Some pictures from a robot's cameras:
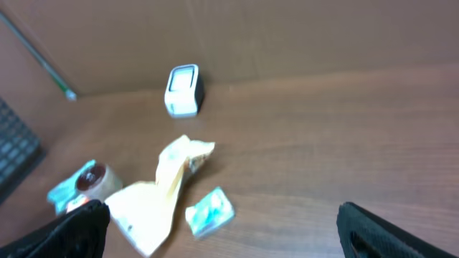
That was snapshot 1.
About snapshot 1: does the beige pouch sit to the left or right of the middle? left
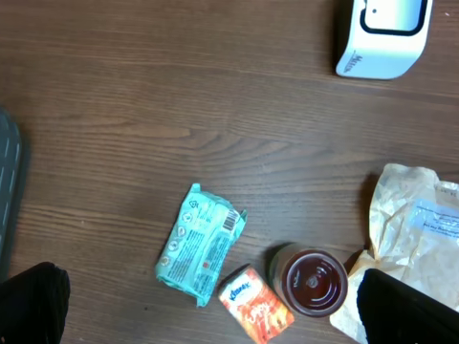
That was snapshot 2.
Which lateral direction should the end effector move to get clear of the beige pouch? left
